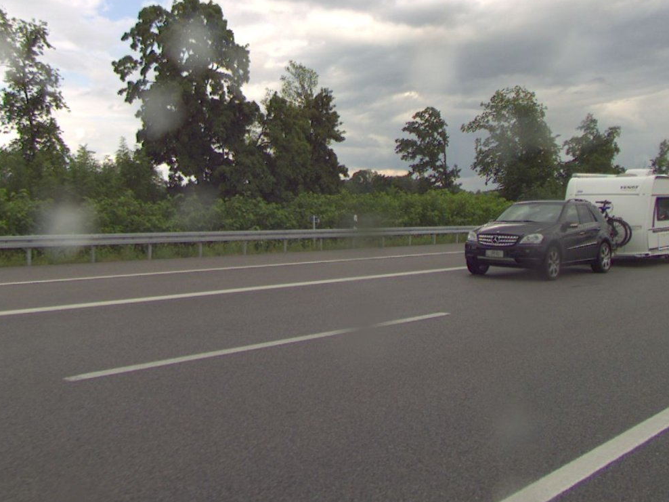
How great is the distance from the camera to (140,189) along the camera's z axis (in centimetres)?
2695

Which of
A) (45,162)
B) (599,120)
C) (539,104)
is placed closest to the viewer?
(45,162)

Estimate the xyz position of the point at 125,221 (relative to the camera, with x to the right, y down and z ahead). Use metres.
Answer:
(-7.11, -0.93, 22.17)

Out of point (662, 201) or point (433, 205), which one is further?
point (433, 205)

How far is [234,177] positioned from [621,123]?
60382 mm

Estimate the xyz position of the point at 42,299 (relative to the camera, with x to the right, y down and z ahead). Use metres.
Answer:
(-4.63, 0.76, 10.17)

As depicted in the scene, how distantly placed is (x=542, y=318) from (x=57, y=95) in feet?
88.0

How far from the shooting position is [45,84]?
29200 millimetres

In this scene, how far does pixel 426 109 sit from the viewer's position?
64.9 metres

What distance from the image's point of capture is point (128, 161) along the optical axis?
2682cm

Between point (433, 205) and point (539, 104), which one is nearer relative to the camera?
point (433, 205)

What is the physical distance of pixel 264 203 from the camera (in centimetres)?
2714

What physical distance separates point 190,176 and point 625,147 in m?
62.1

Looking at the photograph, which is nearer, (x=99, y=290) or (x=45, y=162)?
(x=99, y=290)

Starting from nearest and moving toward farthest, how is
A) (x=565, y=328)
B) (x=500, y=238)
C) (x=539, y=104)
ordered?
(x=565, y=328) → (x=500, y=238) → (x=539, y=104)

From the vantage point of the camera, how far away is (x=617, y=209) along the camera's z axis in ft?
65.9

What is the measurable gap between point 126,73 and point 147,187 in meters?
6.08

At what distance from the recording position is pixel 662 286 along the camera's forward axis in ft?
46.8

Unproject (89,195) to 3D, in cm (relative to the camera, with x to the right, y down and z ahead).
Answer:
(-829, -177, 2176)

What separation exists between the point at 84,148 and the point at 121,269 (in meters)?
11.4

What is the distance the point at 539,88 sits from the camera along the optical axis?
68.9 metres

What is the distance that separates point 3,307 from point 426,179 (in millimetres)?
54798

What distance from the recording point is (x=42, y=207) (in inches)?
819
